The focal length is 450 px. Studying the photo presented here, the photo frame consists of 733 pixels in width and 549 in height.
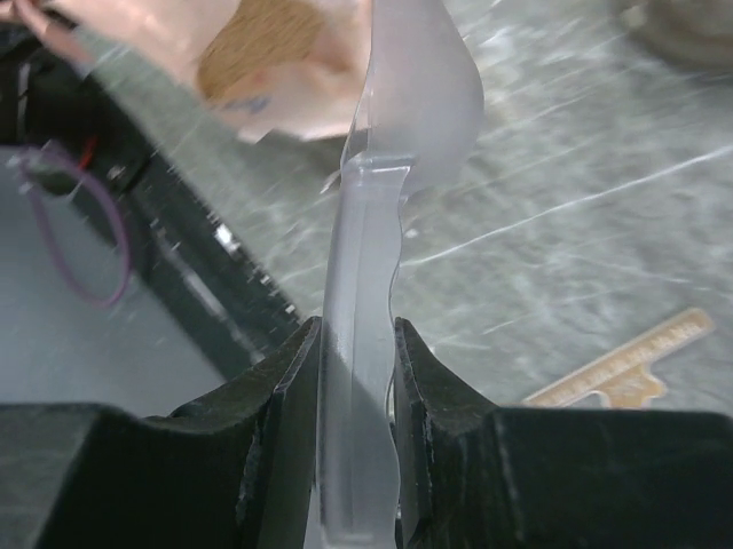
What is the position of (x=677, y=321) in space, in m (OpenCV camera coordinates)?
(0.229, 0.038, 0.337)

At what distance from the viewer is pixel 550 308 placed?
36.7 centimetres

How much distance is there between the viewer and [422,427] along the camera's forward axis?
0.214 feet

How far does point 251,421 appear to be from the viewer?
0.07 metres

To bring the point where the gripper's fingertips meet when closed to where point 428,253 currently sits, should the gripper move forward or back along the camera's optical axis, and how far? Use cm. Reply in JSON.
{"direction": "forward", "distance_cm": 24.2}

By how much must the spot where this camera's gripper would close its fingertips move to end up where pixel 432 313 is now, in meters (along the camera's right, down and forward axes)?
(0.056, 0.019, 0.248)

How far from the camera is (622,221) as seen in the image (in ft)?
1.12

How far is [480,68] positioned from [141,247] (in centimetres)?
38.0

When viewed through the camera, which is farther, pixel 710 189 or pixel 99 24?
pixel 710 189

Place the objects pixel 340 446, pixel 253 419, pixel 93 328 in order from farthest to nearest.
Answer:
pixel 93 328
pixel 340 446
pixel 253 419

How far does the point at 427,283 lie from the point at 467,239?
51 millimetres

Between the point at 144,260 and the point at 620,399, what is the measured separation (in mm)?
469

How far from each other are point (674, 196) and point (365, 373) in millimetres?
315

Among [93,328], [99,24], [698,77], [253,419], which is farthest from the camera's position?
[93,328]

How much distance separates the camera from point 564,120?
34.5cm

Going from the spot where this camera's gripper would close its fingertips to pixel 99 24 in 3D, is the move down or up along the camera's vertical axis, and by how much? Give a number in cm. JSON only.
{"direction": "up", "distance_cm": 12.2}

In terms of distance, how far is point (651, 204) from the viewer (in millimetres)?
336

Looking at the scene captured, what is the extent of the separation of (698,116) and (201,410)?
1.252 feet

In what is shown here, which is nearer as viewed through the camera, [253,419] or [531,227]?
[253,419]

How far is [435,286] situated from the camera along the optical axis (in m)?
0.39

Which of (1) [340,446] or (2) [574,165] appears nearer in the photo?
(1) [340,446]

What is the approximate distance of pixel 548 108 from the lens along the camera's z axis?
347mm

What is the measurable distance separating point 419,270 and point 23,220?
18.64 inches

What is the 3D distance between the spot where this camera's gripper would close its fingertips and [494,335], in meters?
0.26

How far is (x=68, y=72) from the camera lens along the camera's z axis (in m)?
0.45

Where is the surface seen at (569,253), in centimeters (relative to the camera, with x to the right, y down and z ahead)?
(15.5, -1.5, 35.7)

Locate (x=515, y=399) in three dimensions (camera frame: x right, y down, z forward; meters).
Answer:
(0.121, 0.110, 0.387)
